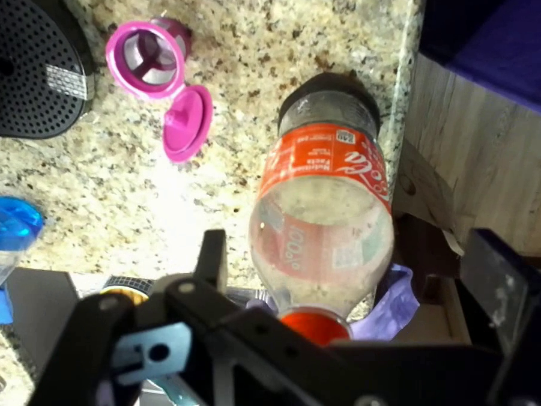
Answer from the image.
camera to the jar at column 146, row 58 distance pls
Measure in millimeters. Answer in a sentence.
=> The depth of the jar at column 146, row 58 is 322 mm.
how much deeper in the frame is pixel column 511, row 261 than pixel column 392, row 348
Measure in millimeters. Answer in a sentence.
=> From the camera, pixel column 511, row 261 is more distant than pixel column 392, row 348 by 37 mm.
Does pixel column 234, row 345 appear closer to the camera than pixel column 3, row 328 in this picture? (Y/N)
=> Y
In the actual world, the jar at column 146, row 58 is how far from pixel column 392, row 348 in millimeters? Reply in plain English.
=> Straight-line distance, the jar at column 146, row 58 to pixel column 392, row 348: 289 mm.
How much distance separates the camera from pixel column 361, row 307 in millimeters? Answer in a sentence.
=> The estimated depth of pixel column 361, row 307 from the camera is 474 mm.
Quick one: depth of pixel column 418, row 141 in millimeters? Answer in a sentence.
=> The distance between the camera and pixel column 418, row 141 comes out to 1352 mm.
